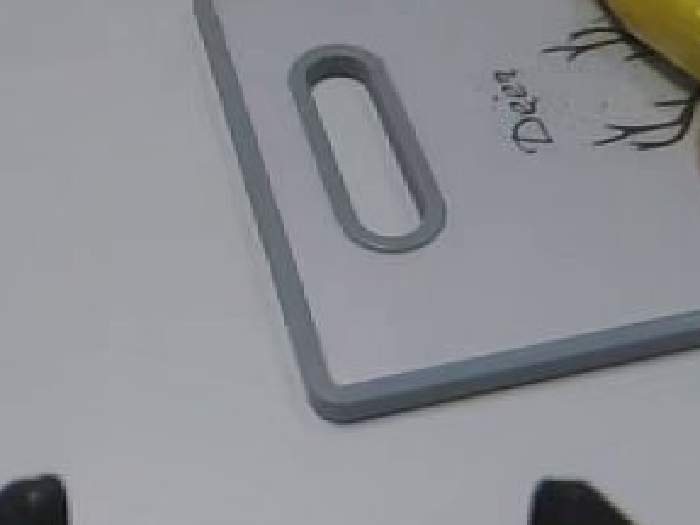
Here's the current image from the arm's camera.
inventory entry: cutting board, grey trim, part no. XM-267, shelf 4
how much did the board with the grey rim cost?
can't tell from the photo
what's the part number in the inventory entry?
XM-267
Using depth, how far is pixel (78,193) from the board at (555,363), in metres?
around 0.187m
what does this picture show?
a white board with a grey rim and a slot-shaped handle hole lies on a pale surface, with a yellow object partly in view at the top right.
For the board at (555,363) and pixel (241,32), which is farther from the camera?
pixel (241,32)
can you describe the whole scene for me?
a white board with grey edging and an oval handle hole rests on a plain, light grey surface. it has some handwriting and black branching lines on it, next to a shiny yellow object that's cut off at the top right. two dark gripper tips poke in along the bottom edge.
